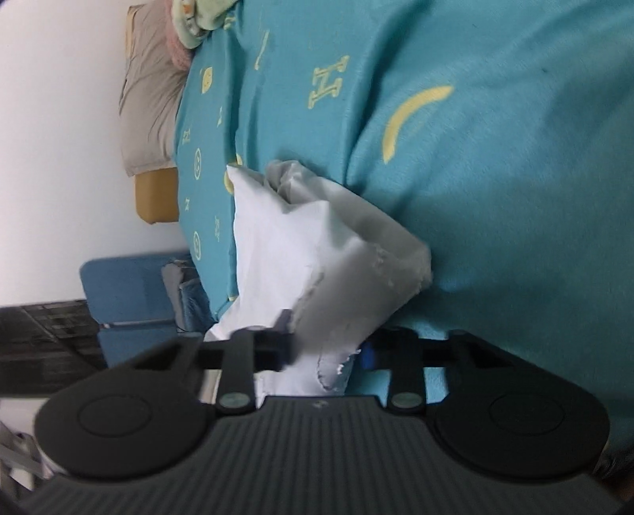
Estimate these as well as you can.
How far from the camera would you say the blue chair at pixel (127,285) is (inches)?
The camera is 48.1 in from the blue chair at pixel (127,285).

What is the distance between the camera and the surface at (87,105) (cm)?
That's 80.2 cm.

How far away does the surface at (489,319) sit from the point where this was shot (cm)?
The depth is 11.7 cm.

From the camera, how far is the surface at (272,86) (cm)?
About 30.3 cm.

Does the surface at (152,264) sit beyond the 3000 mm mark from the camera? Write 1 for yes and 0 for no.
0

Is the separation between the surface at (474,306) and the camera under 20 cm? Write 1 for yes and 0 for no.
1

